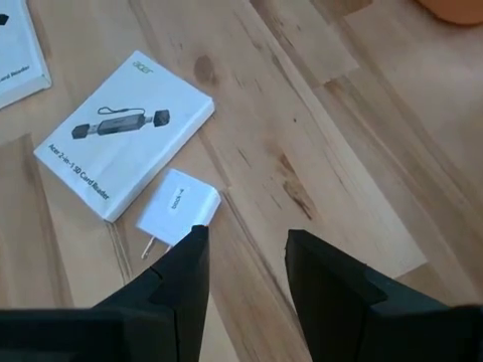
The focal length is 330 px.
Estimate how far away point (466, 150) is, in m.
0.222
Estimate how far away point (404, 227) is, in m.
0.210
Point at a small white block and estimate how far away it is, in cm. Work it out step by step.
Pixel: (179, 205)
Edge pixels: (162, 241), (198, 179)
Size in pixels = √((198 - 162)² + (241 - 179)²) = 72 px
Physical size ≈ 4.5 cm
Distance from the camera = focal length · physical size / size in pixels = 330 · 4.5 / 72 = 20.6 cm
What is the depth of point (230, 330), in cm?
20.3
